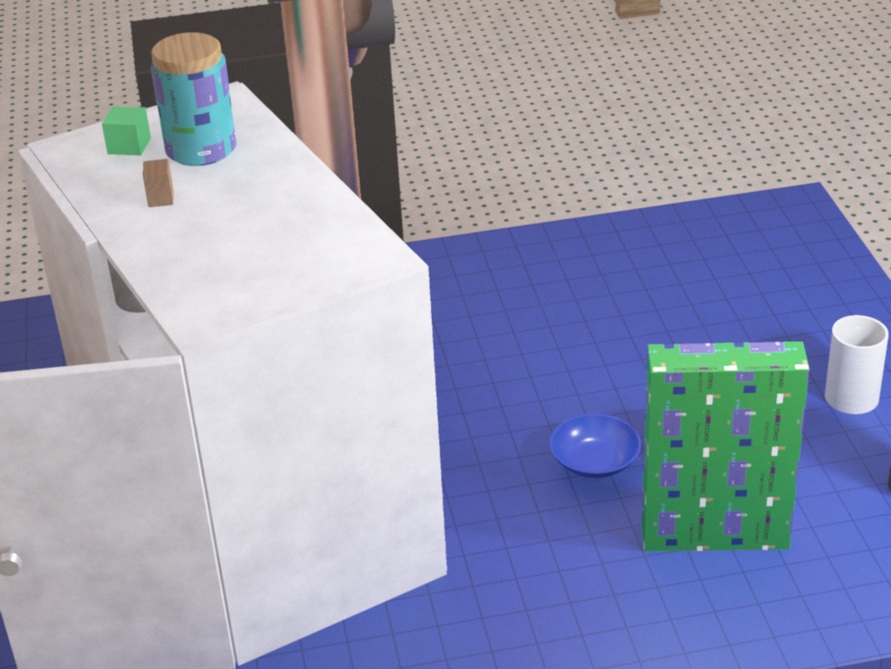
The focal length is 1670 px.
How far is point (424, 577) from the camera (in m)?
2.046
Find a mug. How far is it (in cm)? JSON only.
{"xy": [856, 364], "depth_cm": 222.2}
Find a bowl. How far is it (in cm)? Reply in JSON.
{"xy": [595, 445], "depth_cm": 223.8}
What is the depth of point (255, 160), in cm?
198.4
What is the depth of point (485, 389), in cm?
235.1
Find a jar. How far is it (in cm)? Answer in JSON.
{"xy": [193, 99], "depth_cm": 192.0}
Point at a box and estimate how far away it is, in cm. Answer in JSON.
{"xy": [722, 445], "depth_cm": 197.1}
